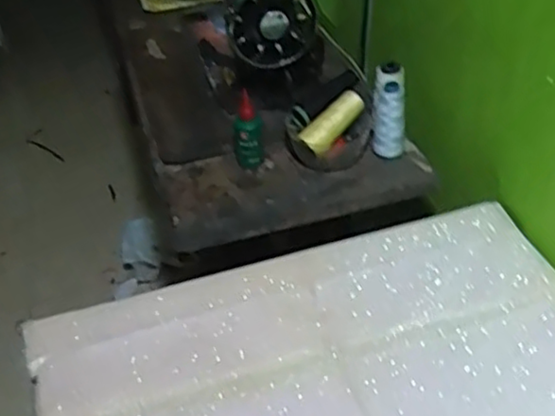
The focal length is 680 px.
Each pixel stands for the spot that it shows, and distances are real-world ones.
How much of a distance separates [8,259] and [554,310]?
1.60 meters

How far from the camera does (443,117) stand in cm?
100.8

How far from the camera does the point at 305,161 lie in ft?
3.13

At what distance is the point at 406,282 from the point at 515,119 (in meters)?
0.24

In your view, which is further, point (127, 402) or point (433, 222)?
point (433, 222)

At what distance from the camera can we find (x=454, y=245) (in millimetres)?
840

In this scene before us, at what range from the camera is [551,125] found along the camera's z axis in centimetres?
77.4

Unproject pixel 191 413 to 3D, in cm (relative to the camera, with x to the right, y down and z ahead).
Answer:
(-8.8, 20.9, 69.9)

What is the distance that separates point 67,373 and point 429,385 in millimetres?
383

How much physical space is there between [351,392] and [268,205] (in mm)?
307

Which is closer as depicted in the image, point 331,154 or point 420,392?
point 420,392

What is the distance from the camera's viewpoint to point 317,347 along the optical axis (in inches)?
29.57

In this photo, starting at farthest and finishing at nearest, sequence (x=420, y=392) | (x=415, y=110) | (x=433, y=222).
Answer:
(x=415, y=110)
(x=433, y=222)
(x=420, y=392)

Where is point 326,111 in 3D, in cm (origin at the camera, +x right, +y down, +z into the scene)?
(7.0, -13.9, 97.1)

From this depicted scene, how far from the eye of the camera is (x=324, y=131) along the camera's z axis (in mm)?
956

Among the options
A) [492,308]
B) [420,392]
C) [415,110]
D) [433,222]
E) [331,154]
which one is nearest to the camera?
[420,392]

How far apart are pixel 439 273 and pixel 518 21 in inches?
12.06

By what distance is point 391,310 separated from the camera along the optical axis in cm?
78.1

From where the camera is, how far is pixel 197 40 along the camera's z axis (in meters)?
1.30

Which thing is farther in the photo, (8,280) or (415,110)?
(8,280)

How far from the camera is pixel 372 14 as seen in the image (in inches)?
43.24

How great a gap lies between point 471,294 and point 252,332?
0.832 ft

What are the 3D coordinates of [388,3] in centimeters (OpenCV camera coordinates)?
(17.4, -32.2, 106.2)
